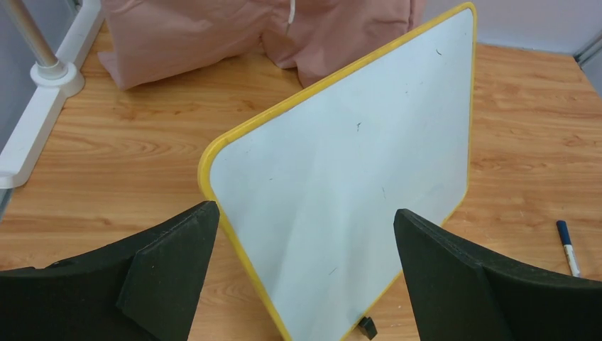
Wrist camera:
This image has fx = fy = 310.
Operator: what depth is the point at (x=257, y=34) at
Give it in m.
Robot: Around 0.466 metres
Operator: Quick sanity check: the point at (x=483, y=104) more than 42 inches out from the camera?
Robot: No
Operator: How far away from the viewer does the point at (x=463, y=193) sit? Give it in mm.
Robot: Around 461 millimetres
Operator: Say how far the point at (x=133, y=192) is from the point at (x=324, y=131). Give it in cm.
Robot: Around 30.6 centimetres
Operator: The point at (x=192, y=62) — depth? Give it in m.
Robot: Around 0.432 metres
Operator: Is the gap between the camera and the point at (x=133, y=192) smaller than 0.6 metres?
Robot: Yes
